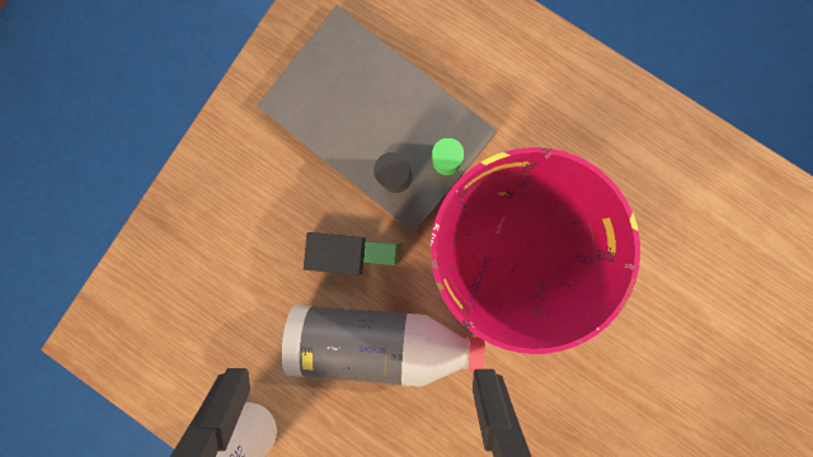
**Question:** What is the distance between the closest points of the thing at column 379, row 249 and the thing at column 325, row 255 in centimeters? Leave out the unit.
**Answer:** 1.0

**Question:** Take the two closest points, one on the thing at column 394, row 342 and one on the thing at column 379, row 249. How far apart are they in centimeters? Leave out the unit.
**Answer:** 4.4

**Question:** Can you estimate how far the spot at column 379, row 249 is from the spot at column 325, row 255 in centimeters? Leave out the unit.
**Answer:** 7.3

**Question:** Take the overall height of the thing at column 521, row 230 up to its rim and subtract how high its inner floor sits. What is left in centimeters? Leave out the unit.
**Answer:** 11.9

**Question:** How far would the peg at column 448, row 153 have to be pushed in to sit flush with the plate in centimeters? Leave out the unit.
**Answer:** 3.8

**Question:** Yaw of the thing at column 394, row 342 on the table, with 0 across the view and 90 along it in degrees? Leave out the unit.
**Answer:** 4

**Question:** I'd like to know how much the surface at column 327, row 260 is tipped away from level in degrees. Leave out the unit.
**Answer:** 0

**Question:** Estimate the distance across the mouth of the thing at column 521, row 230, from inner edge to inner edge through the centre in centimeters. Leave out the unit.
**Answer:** 13.7

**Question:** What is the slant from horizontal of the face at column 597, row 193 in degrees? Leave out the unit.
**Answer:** 86

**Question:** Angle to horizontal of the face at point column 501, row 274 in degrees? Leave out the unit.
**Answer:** 0

